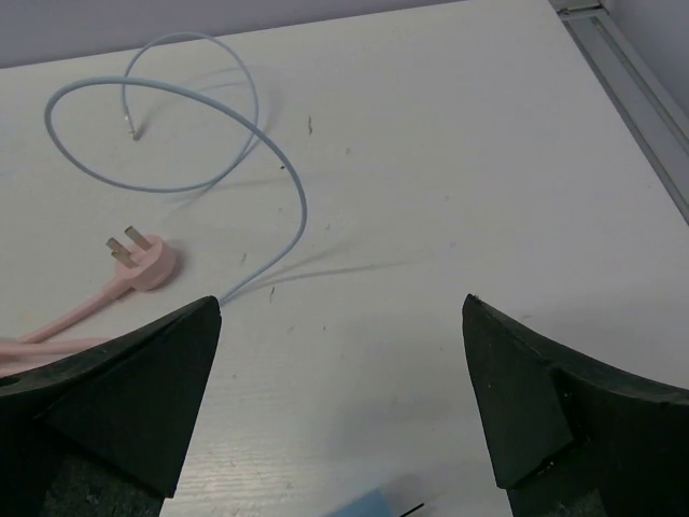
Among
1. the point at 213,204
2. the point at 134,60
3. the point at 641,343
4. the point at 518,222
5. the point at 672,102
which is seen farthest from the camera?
the point at 134,60

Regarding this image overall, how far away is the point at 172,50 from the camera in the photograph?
0.45 metres

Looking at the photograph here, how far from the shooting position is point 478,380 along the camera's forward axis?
130 millimetres

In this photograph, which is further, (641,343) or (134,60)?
(134,60)

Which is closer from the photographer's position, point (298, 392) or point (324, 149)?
point (298, 392)

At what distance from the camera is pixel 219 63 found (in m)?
0.43

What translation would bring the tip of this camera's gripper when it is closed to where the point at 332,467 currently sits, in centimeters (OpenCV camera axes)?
(-0.5, 8.9, 6.5)

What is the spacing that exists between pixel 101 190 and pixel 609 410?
1.261ft

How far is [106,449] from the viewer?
8.4 centimetres

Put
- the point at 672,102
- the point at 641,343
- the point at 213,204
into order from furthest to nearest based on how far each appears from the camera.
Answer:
the point at 672,102, the point at 213,204, the point at 641,343

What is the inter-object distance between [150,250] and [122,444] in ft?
0.70

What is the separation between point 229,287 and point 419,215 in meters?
0.14

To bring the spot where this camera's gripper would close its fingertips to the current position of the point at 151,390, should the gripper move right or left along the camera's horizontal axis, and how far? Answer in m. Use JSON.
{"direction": "left", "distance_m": 0.044}

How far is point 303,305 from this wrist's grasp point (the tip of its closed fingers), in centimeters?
12.1

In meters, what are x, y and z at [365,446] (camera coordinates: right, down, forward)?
(0.006, 0.098, 0.218)

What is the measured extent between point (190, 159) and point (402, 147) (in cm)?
17.7

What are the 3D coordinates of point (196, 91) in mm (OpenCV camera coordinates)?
(-152, -161, 408)

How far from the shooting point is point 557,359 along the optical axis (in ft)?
0.29

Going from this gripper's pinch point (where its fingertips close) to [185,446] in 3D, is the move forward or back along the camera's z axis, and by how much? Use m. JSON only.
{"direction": "back", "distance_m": 0.026}

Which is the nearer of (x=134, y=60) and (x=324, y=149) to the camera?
(x=324, y=149)

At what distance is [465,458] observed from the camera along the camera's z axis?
8.25 inches

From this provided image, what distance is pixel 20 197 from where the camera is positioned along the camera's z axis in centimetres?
35.3

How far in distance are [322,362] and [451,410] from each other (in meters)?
0.08

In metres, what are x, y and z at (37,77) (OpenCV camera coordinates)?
(-0.345, -0.196, 0.456)

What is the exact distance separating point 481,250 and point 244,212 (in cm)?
17.2

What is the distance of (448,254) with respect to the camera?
276 millimetres

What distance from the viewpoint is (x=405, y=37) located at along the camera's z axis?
0.42 meters
